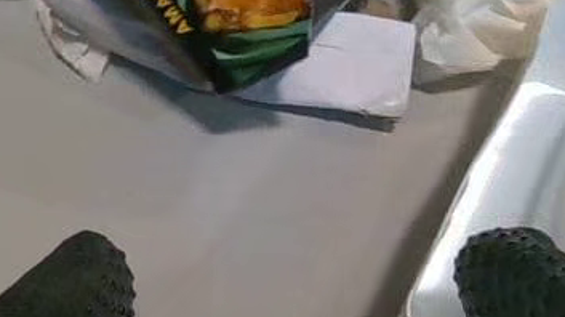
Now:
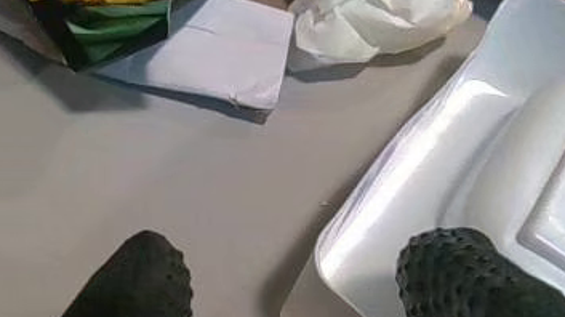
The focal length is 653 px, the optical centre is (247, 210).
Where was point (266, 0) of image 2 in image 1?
[385, 14]
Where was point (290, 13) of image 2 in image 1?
[411, 25]
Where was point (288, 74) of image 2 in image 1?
[414, 86]
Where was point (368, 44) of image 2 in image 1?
[492, 51]
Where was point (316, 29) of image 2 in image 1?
[441, 41]
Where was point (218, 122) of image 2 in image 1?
[349, 135]
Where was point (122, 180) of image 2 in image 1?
[265, 194]
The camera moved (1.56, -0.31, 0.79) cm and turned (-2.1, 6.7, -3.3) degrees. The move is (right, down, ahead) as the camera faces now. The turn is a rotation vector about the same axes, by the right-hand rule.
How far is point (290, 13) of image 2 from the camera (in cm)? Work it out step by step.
In image 1: (411, 25)
Lens distortion: small
Corrected for the turn = (411, 25) rotated by (2.1, -6.7, 3.3) degrees = (344, 11)
Shift in x = 344 - 290 = 54 px
Pixels from centre = 344 - 247 = 97 px
Depth = (focal length × move right - pixels from centre × move ahead) / shift = (653 × 1.56 - 97 × 0.79) / 54 = (1018.68 - 76.63) / 54 = 942.05 / 54 = 17.4 cm
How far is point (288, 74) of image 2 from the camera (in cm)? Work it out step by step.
In image 1: (414, 86)
Lens distortion: small
Corrected for the turn = (414, 86) rotated by (2.1, -6.7, 3.3) degrees = (343, 72)
Shift in x = 343 - 288 = 55 px
Pixels from centre = 343 - 247 = 96 px
Depth = (focal length × move right - pixels from centre × move ahead) / shift = (653 × 1.56 - 96 × 0.79) / 55 = (1018.68 - 75.84) / 55 = 942.84 / 55 = 17.1 cm
